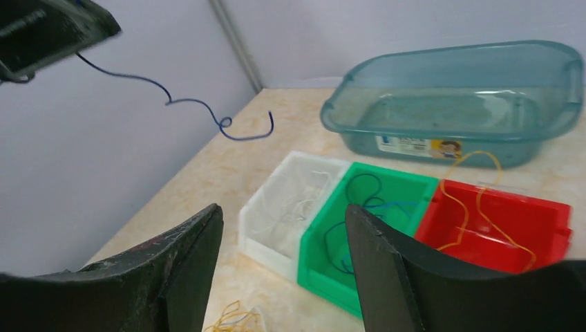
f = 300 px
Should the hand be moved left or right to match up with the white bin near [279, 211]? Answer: left
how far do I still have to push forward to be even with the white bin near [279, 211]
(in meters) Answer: 0.183
